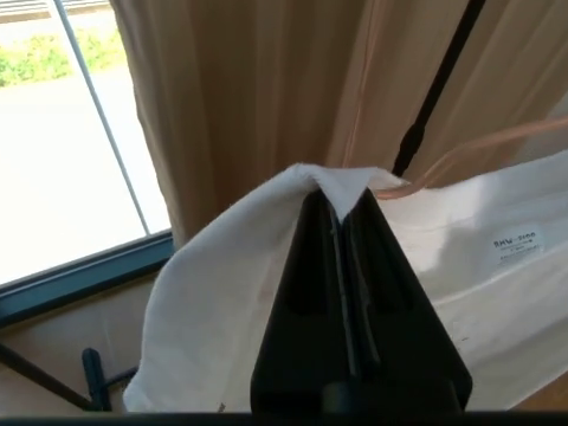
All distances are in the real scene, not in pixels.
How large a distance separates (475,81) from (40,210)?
46.99 inches

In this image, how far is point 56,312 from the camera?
1298 mm

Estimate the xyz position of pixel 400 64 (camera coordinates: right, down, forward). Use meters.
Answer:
(0.236, -0.300, 0.755)

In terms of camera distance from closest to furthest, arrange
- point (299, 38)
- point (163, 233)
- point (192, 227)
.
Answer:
1. point (299, 38)
2. point (192, 227)
3. point (163, 233)

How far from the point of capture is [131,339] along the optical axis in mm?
1259

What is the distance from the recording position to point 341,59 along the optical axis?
715 millimetres

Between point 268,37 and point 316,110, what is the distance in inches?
7.92

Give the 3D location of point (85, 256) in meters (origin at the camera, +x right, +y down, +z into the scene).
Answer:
(-0.671, 0.146, 1.334)

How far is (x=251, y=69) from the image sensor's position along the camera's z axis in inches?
27.32

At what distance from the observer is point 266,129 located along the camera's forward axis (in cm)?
82.0

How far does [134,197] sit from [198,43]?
0.66 meters

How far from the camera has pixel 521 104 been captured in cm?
96.3

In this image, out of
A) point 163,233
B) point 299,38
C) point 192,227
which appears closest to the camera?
point 299,38

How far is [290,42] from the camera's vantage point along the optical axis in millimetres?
667

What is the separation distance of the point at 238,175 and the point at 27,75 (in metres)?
0.48

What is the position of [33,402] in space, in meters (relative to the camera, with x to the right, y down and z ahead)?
(-0.724, 0.552, 1.142)

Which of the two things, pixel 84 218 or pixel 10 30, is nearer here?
pixel 10 30

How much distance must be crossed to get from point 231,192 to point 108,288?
689 millimetres

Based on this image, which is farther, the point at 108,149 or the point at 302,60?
the point at 108,149

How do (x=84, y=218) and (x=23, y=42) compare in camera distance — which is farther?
(x=84, y=218)

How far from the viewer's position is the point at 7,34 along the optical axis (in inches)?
28.95

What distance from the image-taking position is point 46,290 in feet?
4.22

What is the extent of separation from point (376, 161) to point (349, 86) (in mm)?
253
